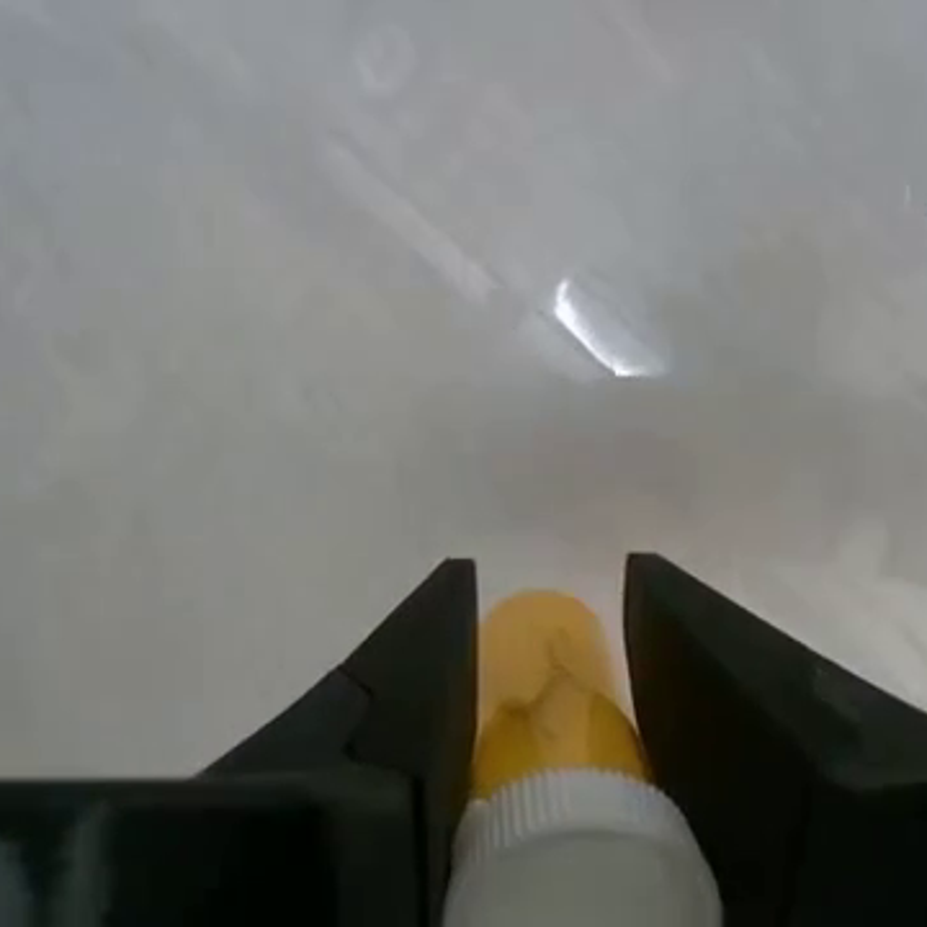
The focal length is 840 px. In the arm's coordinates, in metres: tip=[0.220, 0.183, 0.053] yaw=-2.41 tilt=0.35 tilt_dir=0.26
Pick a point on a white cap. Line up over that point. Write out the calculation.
White cap: pixel (567, 845)
Where the gripper would land: (566, 605)
Offset right in the image: about 0.010 m
Offset up in the image: about -0.002 m
Image right, in the arm's axes = (cos(yaw), sin(yaw)) = (cos(-2.41), sin(-2.41)) = (-0.744, -0.668)
Image up, in the arm's axes = (-sin(yaw), cos(yaw)) = (0.668, -0.744)
Move = offset right * image right + offset up * image up = 0.010 * (-0.744, -0.668) + (-0.002) * (0.668, -0.744) = (-0.009, -0.005) m
New position = tip + move = (0.220, 0.183) + (-0.009, -0.005) = (0.211, 0.178) m
Length of the move = sqrt((-0.009)^2 + (-0.005)^2) = 0.010 m
Lined up already (within 0.02 m)? 0.010 < 0.02, so yes
